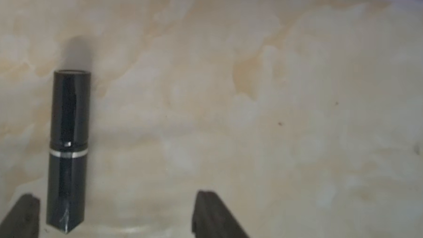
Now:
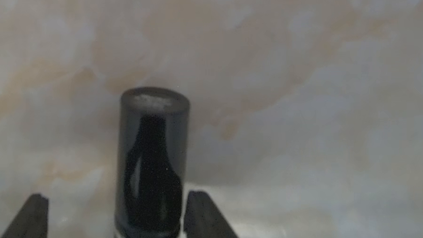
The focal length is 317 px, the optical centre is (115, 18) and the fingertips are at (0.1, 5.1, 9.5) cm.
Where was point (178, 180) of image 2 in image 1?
[84, 112]
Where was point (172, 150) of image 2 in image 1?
[79, 94]
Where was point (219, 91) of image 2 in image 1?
[95, 70]
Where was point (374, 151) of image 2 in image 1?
[175, 96]
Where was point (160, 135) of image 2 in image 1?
[73, 84]
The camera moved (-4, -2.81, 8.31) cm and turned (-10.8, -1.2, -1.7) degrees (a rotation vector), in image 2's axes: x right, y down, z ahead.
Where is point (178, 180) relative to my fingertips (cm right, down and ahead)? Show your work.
Match in image 1: (84, 112)
Lens distortion: small
Without the rotation = (84, 112) rotated by (10.8, 1.2, 1.7) degrees = (90, 49)
Parallax in y = 49 - 180 = -131 px
Pixels from centre = 49 - 18 = 31 px
Depth = (focal length * move down - pixels from centre * move ahead) / parallax = (317 * (-2.81) - 31 * 8.31) / (-131) = (-890.77 - 257.61) / (-131) = -1148.38 / (-131) = 8.8 cm
Right of the camera ≈ 1.7 cm
Down from the camera ≈ 4.1 cm
From the fingertips = (right, down, depth) - fingertips = (1.7, 4.1, 8.8) - (0.1, 5.1, 9.5) = (1.6, -1.0, -0.7) cm
If I closed now, would that point be between the fingertips? maybe
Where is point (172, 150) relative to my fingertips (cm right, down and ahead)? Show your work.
Match in image 1: (79, 94)
Lens distortion: small
Without the rotation = (79, 94) rotated by (10.8, 1.2, 1.7) degrees = (85, 32)
Parallax in y = 32 - 150 = -118 px
Pixels from centre = 32 - 18 = 14 px
Depth = (focal length * move down - pixels from centre * move ahead) / parallax = (317 * (-2.81) - 14 * 8.31) / (-118) = (-890.77 - 116.34) / (-118) = -1007.11 / (-118) = 8.5 cm
Right of the camera ≈ 1.5 cm
Down from the camera ≈ 3.3 cm
From the fingertips = (right, down, depth) - fingertips = (1.5, 3.3, 8.5) - (0.1, 5.1, 9.5) = (1.4, -1.8, -1.0) cm
If I closed now, would that point be between the fingertips? no
